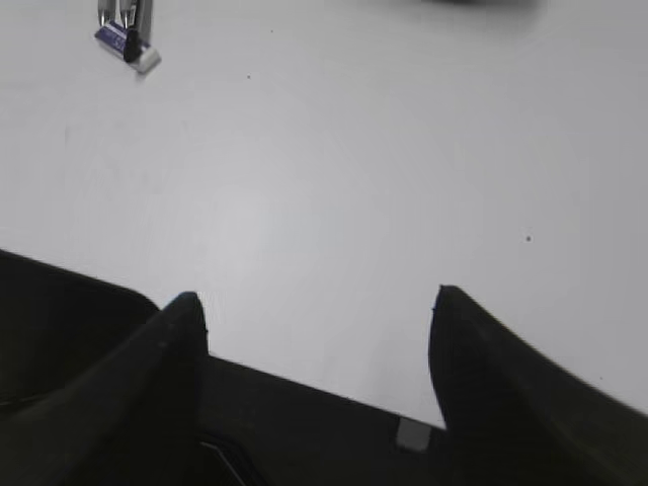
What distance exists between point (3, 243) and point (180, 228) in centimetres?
11.6

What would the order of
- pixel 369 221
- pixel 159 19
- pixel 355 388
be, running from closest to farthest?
pixel 355 388 → pixel 369 221 → pixel 159 19

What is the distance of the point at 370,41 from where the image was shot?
1.324 feet

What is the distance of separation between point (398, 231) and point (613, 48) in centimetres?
24.4

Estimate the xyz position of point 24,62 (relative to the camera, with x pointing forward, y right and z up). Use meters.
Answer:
(0.387, -0.233, 0.125)

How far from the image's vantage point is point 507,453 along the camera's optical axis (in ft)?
0.263

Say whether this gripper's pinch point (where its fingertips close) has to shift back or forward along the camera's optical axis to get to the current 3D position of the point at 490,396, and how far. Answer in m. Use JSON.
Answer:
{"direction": "back", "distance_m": 0.034}

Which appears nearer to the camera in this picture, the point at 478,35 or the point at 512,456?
the point at 512,456

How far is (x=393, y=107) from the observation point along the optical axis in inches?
14.96

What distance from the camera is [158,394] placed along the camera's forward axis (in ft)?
0.290

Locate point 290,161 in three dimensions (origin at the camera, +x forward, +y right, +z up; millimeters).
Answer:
(360, -26, 46)

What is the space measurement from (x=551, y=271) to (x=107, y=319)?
89.8 centimetres

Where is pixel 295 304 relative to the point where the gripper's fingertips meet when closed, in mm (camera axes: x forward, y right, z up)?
(200, -19, -26)

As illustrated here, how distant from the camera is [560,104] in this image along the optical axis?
0.384 m

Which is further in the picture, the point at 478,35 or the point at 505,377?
the point at 478,35

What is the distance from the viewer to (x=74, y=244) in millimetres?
334

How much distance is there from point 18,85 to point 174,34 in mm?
123

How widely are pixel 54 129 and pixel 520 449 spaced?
1.259 feet

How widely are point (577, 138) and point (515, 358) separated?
338mm

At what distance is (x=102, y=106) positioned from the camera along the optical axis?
374 millimetres

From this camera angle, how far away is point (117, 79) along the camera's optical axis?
1.258 ft

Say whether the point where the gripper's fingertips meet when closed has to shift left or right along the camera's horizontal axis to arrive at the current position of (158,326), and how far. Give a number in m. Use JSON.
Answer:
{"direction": "left", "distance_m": 0.032}

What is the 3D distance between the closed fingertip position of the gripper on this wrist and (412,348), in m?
0.207

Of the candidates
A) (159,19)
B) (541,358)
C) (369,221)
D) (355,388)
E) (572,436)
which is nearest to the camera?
(572,436)

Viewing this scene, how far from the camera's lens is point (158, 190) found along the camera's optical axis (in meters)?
0.350

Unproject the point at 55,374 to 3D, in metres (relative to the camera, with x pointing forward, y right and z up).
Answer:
(0.954, -0.515, -0.285)

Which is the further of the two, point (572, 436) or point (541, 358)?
point (541, 358)
